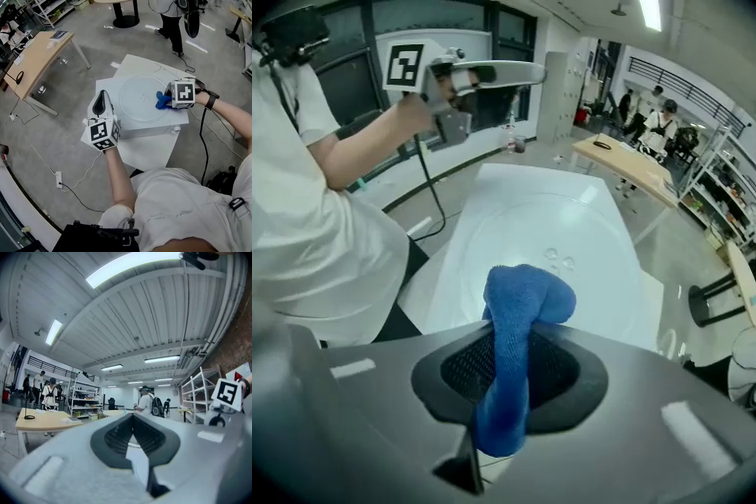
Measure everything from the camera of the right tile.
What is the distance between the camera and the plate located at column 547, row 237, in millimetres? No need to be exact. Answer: 217 millimeters
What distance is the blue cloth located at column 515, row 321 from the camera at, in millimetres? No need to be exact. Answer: 86 millimeters
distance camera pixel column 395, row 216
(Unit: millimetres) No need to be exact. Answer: 1626 millimeters
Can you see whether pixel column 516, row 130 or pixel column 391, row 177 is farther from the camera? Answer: pixel column 516, row 130
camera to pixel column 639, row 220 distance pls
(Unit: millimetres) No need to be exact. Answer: 1497 millimeters
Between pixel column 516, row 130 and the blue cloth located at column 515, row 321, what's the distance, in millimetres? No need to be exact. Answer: 3101 millimeters
